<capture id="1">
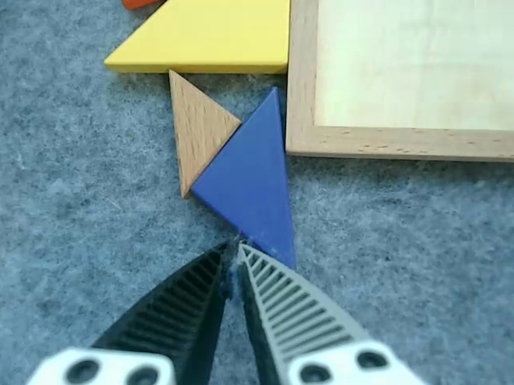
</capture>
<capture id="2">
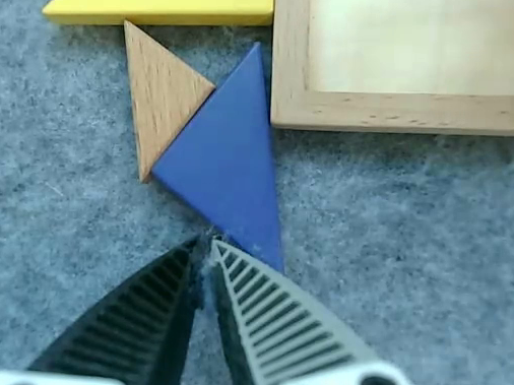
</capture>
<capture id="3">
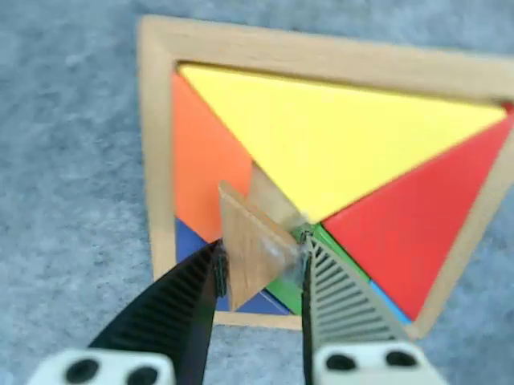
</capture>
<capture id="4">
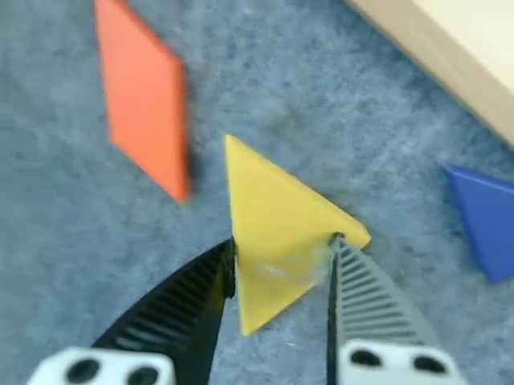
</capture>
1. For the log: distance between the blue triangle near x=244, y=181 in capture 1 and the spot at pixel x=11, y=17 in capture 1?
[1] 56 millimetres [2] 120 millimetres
[2] 120 millimetres
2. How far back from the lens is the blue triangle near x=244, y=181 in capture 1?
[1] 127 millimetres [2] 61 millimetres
[1] 127 millimetres
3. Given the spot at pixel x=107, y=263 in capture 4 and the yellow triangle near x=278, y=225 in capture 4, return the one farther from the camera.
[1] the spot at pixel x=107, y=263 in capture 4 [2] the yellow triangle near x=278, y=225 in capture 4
[1] the spot at pixel x=107, y=263 in capture 4
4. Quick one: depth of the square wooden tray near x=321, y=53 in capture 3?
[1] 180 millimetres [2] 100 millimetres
[2] 100 millimetres
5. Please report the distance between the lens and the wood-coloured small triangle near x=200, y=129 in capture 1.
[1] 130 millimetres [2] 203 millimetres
[1] 130 millimetres
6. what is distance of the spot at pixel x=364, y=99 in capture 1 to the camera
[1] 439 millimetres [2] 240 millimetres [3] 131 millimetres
[3] 131 millimetres
